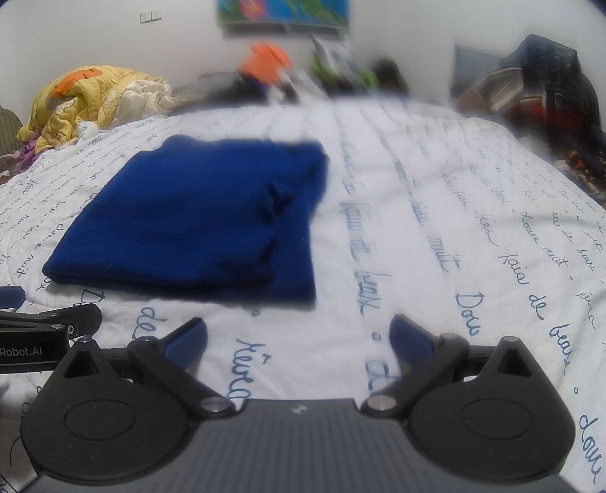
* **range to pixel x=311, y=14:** 1851mm
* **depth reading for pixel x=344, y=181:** 297mm
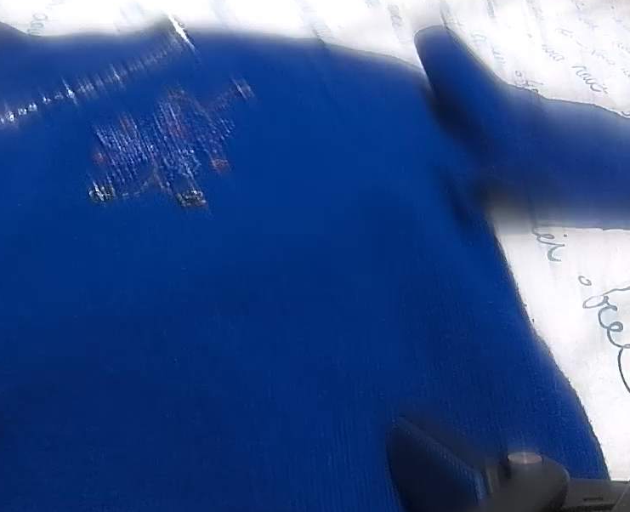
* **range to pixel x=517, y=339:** 181mm
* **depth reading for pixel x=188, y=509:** 129mm
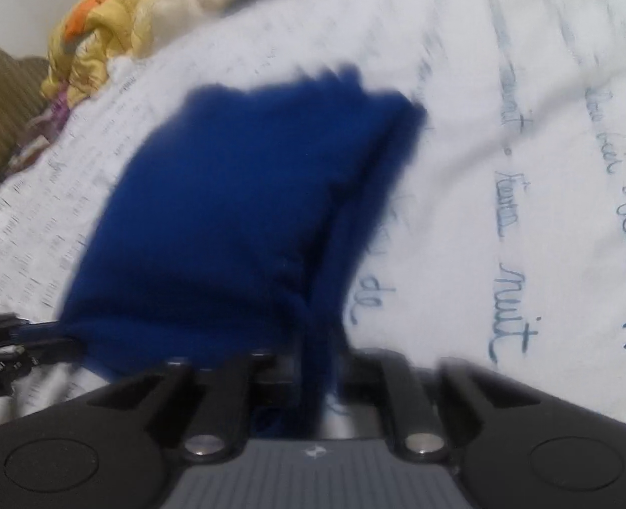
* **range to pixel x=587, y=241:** 141mm
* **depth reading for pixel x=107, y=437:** 54mm
